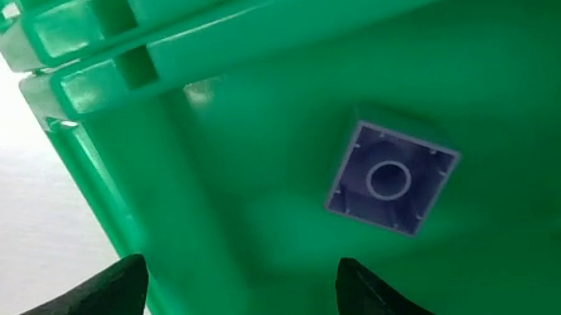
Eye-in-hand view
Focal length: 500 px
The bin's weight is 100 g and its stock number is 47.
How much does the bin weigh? The bin weighs 100 g.
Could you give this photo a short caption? Small block in a plastic bin
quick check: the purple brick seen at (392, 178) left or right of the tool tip Right
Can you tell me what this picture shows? A small dark purple, square block with a ring in its middle sits inside a green plastic bin, with two dark gripper tips at the bottom edge.
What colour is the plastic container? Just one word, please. Green
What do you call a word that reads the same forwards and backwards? A palindrome
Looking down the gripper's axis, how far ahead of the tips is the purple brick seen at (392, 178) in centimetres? 4 cm
